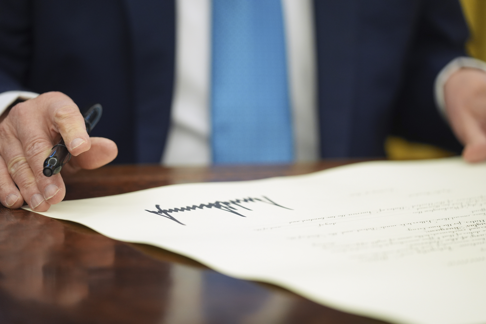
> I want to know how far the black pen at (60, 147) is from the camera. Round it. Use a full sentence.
Seen from the camera, the black pen at (60, 147) lies at a depth of 56 centimeters.
